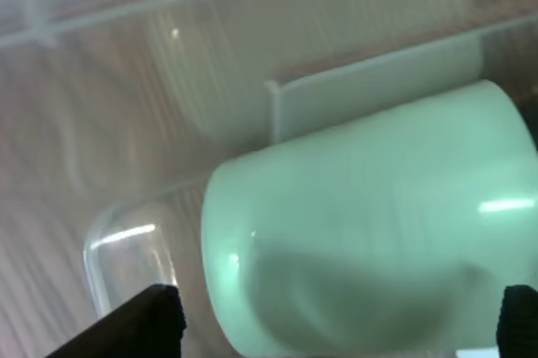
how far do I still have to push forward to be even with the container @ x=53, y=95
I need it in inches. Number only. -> 4.3
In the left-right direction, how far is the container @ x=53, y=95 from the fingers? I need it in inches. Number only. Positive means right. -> -4.2
